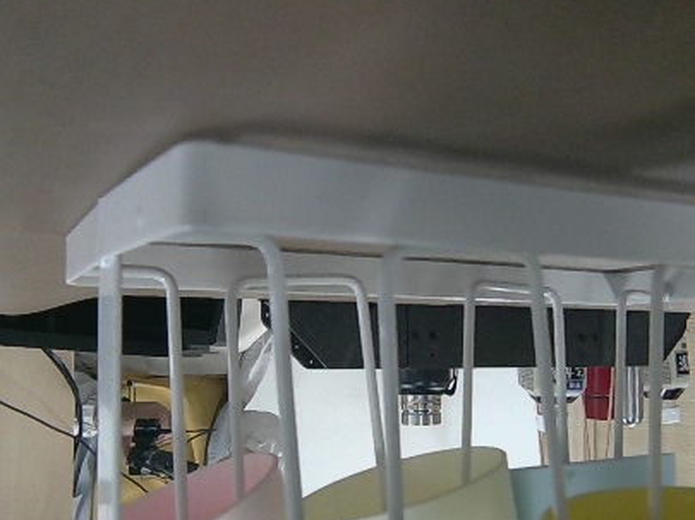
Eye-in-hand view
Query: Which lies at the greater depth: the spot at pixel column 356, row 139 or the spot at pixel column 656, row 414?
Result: spot at pixel column 656, row 414
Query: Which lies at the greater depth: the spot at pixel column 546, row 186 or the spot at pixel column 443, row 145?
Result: spot at pixel column 546, row 186
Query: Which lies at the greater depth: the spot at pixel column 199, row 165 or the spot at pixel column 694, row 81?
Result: spot at pixel column 199, row 165
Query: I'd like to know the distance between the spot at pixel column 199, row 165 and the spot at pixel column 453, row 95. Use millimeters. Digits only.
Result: 42
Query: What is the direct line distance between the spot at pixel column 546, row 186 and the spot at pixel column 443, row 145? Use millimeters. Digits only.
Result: 32
